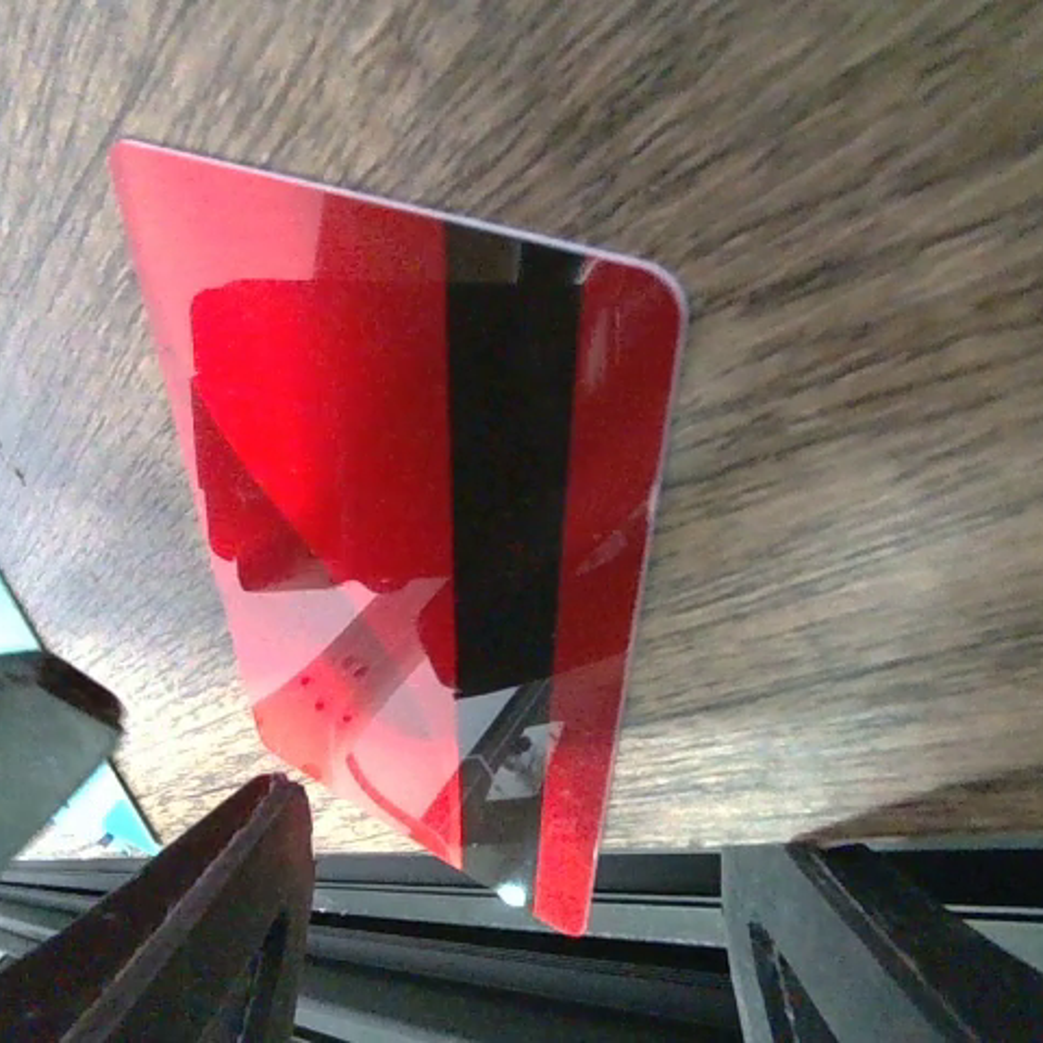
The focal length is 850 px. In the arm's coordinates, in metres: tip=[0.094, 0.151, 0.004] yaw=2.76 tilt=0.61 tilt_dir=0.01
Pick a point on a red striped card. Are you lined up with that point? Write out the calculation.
Red striped card: at (444, 481)
Spot straight below the gripper: (516, 827)
Error right in the picture: about -0.007 m
Error up in the picture: about 0.045 m
Picture right, in the arm's axes = (cos(yaw), sin(yaw)) = (cos(2.76), sin(2.76)) = (-0.928, 0.372)
Picture up, in the arm's axes = (-sin(yaw), cos(yaw)) = (-0.372, -0.928)
Move = error right * picture right + error up * picture up = -0.007 * (-0.928, 0.372) + 0.045 * (-0.372, -0.928) = (-0.010, -0.044) m
Goal = tip + move = (0.094, 0.151) + (-0.010, -0.044) = (0.084, 0.107) m
Length of the move = sqrt((-0.010)^2 + (-0.044)^2) = 0.045 m
Lined up (within 0.02 m)? 0.045 >= 0.02, so no
